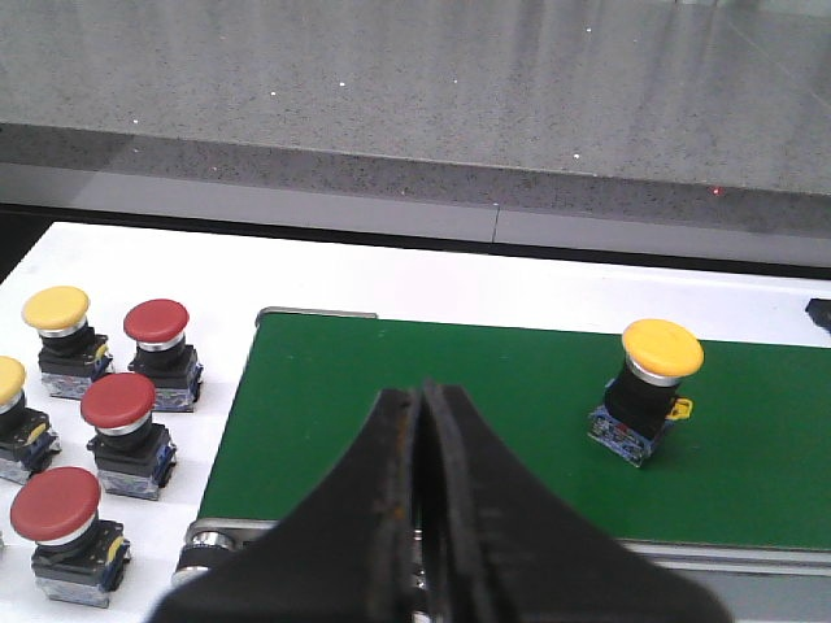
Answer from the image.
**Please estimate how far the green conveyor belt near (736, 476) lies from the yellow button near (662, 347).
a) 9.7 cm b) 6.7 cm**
a)

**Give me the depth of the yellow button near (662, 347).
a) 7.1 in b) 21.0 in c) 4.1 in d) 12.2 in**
d)

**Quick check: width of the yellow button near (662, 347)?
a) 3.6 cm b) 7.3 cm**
a)

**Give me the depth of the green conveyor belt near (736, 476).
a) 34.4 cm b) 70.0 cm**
a)

